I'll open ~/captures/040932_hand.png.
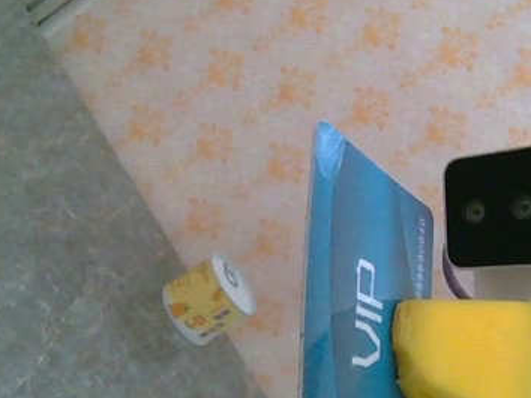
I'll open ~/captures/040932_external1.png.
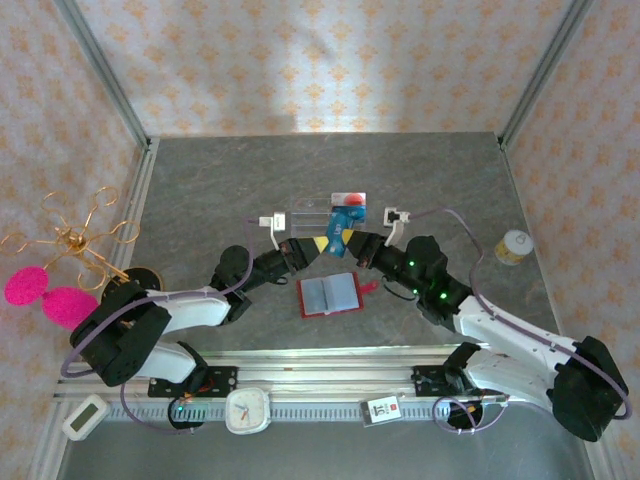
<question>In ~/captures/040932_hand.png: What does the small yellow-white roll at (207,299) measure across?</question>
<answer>9.0 centimeters</answer>
